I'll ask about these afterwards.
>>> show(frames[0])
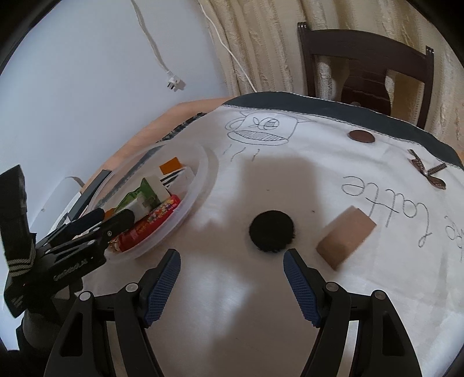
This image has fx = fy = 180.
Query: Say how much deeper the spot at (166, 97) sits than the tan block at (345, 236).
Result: 42.1 cm
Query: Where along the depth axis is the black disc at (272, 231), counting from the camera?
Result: 15.5 cm
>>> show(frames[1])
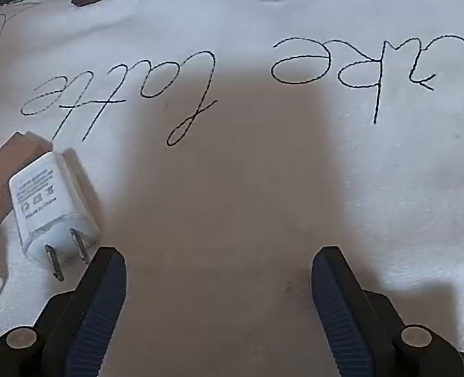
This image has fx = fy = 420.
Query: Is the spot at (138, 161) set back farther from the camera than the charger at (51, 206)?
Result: yep
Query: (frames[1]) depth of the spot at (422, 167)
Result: 14.0 cm
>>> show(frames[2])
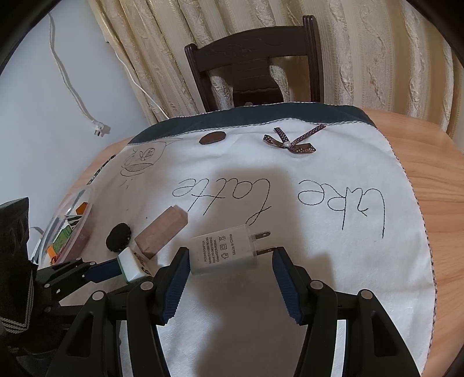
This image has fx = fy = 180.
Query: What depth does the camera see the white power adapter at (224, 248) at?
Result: 11.2 cm
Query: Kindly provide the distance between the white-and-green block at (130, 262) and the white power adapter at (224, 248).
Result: 9.5 cm
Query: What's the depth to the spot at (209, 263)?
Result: 10.8 cm
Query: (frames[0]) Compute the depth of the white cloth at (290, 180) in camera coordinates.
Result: 20.0 cm
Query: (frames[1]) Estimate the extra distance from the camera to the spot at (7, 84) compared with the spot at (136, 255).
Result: 10.5 cm
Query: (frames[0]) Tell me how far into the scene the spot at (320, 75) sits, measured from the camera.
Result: 40.0 cm
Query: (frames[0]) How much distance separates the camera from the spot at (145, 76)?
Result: 44.9 cm
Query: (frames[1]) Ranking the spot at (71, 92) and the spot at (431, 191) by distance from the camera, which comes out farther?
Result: the spot at (71, 92)
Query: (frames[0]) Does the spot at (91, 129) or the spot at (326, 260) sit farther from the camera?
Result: the spot at (91, 129)
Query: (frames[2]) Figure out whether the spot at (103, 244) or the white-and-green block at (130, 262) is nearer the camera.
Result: the white-and-green block at (130, 262)
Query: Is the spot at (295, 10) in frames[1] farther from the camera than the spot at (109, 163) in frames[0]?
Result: nope
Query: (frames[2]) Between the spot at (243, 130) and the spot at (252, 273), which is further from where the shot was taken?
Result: the spot at (243, 130)
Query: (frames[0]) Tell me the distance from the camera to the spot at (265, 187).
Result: 20.3 cm
